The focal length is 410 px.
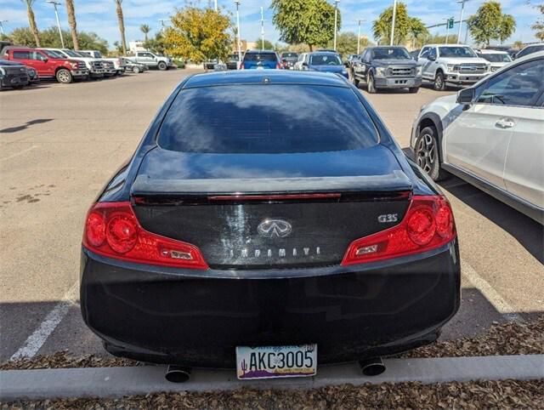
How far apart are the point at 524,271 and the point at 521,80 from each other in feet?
6.56

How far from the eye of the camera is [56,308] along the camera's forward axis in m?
3.03

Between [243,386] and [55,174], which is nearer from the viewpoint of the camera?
[243,386]

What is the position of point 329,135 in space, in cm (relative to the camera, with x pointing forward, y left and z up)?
(240, -33, 40)

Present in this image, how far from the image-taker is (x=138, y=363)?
2.40 meters

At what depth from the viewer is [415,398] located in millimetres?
2150

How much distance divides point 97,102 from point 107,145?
8973 mm

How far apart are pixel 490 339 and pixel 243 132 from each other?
2.05 metres

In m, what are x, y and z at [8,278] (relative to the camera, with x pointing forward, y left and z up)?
(3.43, 2.19, -0.61)

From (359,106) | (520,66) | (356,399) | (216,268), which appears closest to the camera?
(216,268)

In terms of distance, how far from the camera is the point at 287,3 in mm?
51219

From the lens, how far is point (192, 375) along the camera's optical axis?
2.25 meters

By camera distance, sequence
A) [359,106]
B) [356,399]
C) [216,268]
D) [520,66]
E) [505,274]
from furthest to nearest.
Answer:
1. [520,66]
2. [505,274]
3. [359,106]
4. [356,399]
5. [216,268]

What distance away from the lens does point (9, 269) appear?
358 centimetres

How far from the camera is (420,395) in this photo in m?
2.17

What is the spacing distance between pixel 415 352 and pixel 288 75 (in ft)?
7.08

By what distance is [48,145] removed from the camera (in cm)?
847

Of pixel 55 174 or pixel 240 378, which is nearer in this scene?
pixel 240 378

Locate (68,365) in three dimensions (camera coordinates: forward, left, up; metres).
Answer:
(2.45, 1.21, -0.95)

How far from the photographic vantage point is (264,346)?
180cm

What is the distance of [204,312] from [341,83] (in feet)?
6.74

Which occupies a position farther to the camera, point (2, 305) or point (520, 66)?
point (520, 66)

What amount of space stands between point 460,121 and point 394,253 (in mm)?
3623
